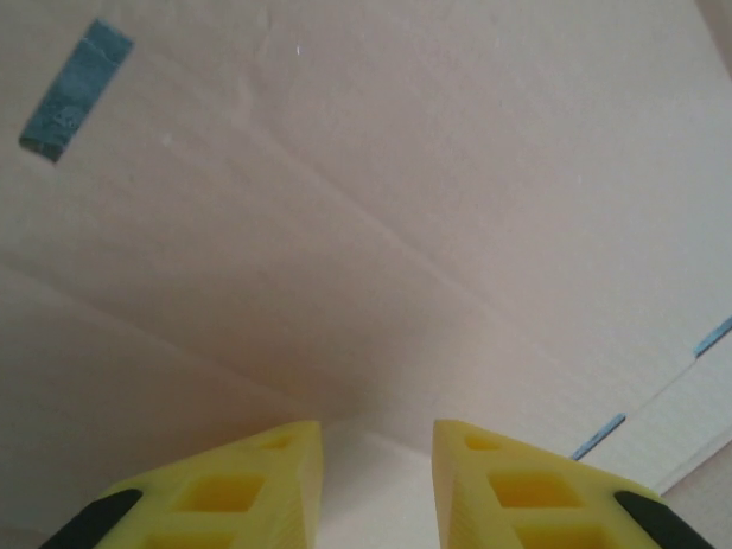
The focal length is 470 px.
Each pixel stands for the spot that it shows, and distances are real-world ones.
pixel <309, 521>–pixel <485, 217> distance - 6 cm
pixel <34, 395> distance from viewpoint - 8 cm
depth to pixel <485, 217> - 9 cm
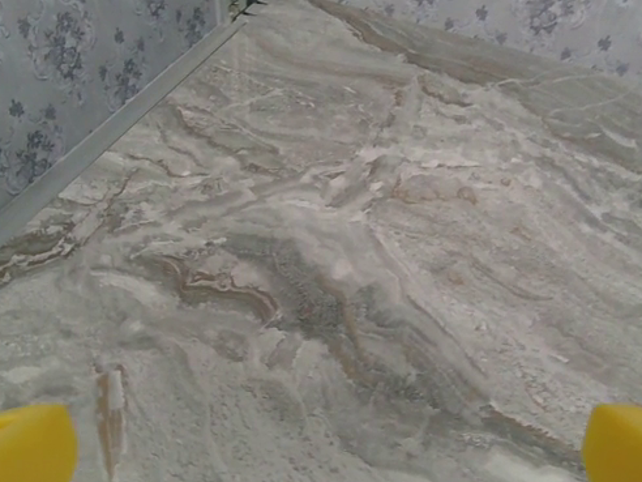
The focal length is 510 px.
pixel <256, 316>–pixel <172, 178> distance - 12 cm
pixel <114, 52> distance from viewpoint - 43 cm
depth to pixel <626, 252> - 32 cm
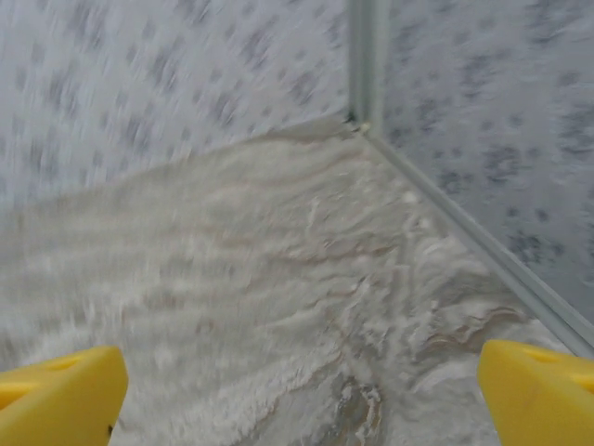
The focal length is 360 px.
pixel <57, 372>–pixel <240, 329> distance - 21 cm
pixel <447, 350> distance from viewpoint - 25 cm
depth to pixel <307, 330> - 28 cm
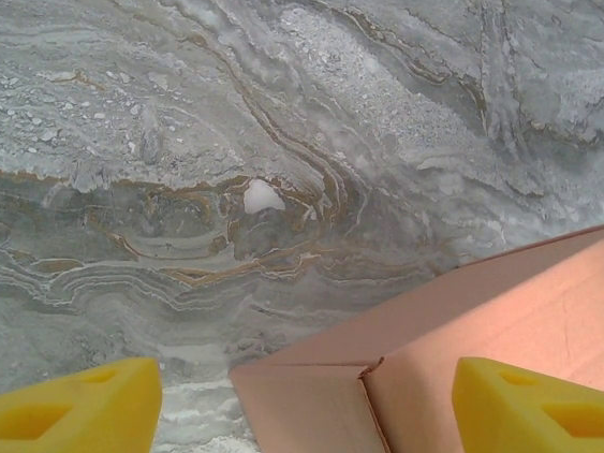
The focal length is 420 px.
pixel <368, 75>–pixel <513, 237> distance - 15 cm
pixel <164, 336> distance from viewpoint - 17 cm
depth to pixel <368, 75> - 27 cm
